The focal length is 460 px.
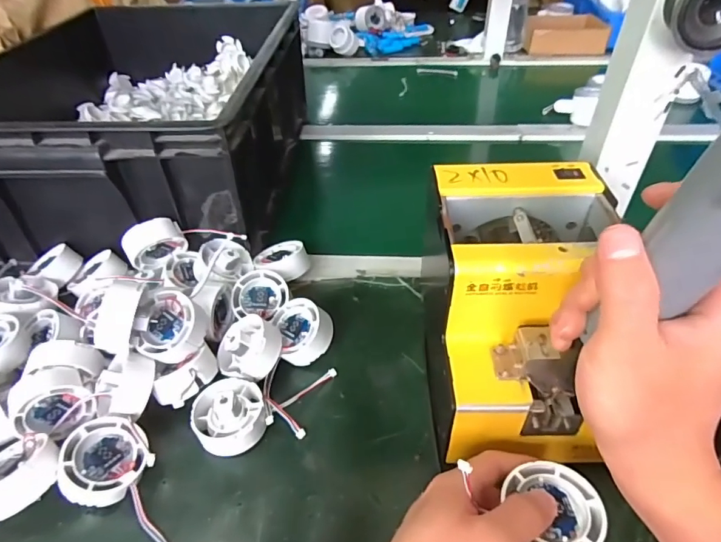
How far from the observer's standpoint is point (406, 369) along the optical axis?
0.401 metres

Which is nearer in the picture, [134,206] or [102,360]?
[102,360]

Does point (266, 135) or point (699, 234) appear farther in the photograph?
point (266, 135)

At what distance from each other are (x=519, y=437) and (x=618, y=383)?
12.9cm

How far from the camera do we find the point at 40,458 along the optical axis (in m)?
0.314

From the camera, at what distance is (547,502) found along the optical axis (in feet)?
0.830

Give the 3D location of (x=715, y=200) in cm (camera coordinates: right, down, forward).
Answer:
(12.1, -2.4, 15.9)

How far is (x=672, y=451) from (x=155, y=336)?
1.116 ft

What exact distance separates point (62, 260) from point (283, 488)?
1.082 ft

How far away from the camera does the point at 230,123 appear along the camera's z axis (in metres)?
0.402

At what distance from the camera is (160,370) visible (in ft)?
1.232

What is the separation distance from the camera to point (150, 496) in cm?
32.8

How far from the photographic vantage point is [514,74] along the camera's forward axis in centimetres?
104.4

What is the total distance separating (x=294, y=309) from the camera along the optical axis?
1.367 ft

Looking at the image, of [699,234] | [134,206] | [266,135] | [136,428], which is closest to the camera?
[699,234]

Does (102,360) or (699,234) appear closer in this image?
(699,234)

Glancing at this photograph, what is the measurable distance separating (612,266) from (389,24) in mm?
1136

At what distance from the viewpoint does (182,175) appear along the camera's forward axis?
447 mm

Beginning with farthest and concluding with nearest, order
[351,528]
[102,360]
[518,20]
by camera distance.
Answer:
1. [518,20]
2. [102,360]
3. [351,528]

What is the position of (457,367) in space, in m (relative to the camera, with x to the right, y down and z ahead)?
(0.064, 0.064, 0.309)

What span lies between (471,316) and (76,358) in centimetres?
31.2

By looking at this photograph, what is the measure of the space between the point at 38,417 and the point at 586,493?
37.8 centimetres

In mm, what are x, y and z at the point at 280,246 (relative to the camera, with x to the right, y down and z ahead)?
(-86, -26, 497)
